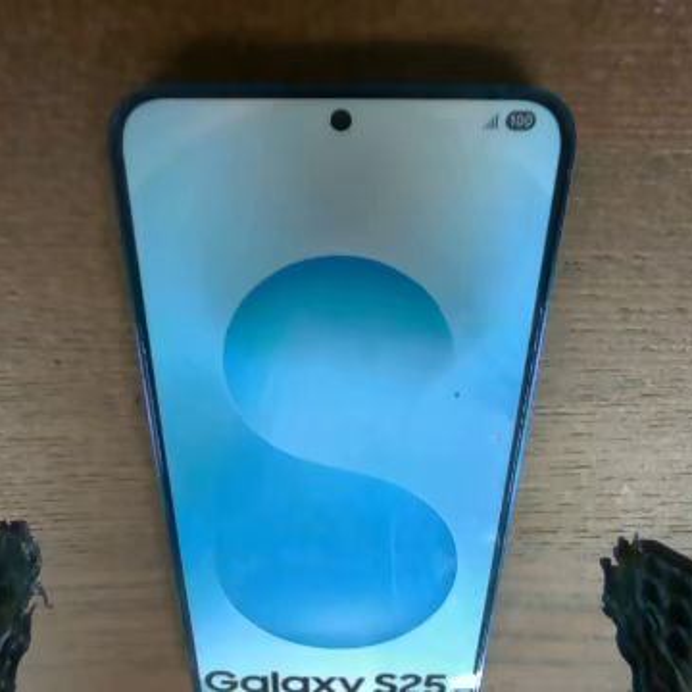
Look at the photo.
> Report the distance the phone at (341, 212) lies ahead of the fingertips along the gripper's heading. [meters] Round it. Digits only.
0.03
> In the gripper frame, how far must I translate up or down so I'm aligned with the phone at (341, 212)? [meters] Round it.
up: 0.05
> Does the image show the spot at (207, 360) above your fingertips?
yes
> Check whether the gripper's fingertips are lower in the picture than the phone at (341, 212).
yes
